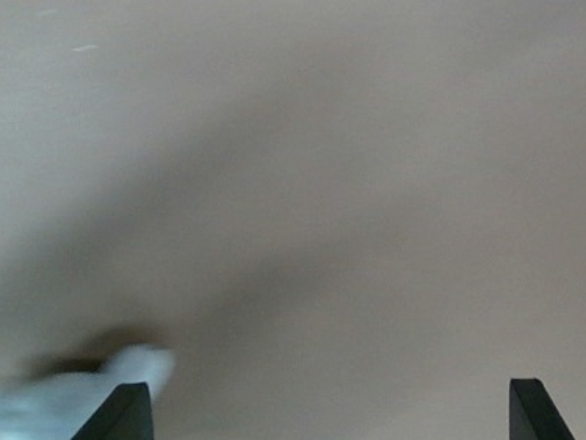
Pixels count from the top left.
How far am I from the plush toy at [21, 426], measured at the fingertips? Tell me briefly. Answer: Estimated at 12.9 inches.
